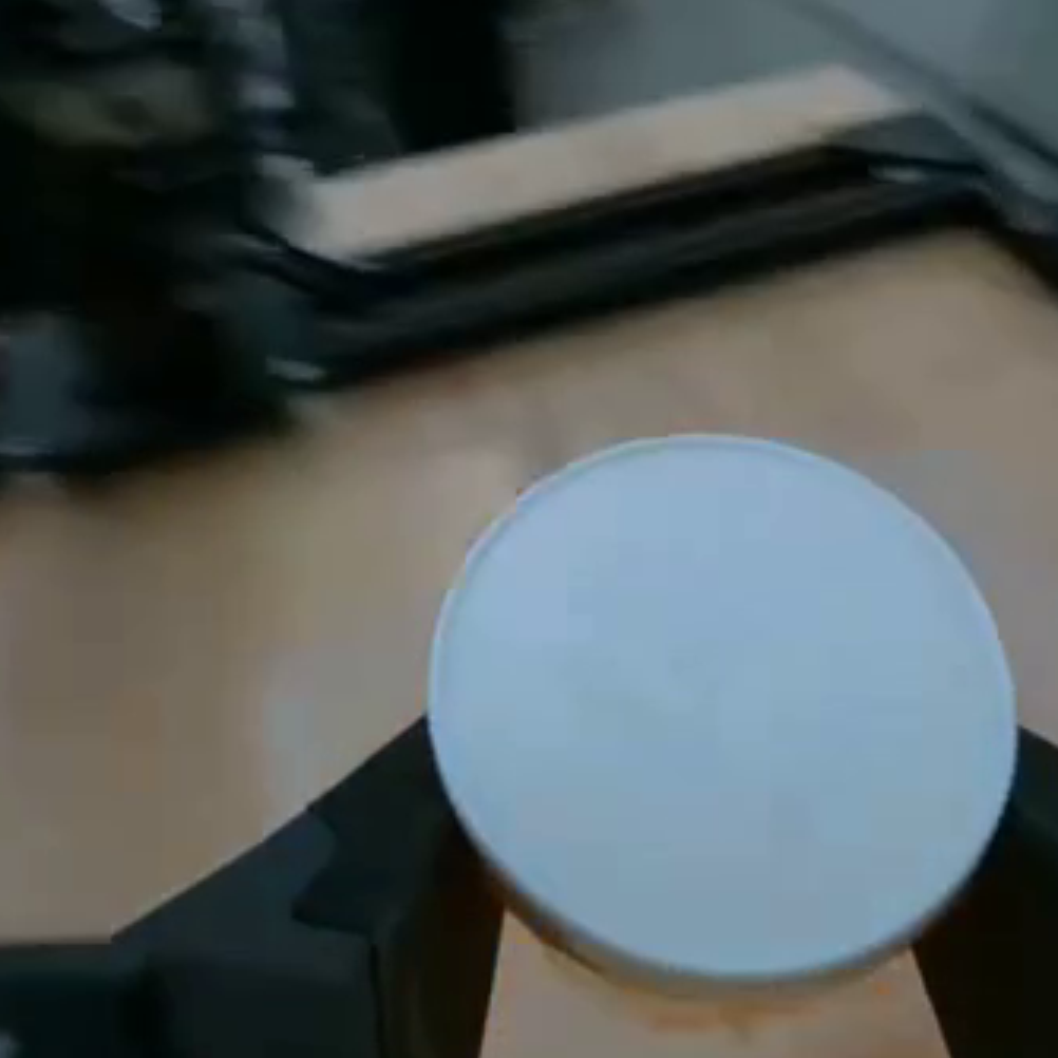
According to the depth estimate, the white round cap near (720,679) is 76 millimeters from the camera.
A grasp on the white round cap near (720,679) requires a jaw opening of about 43 millimeters.
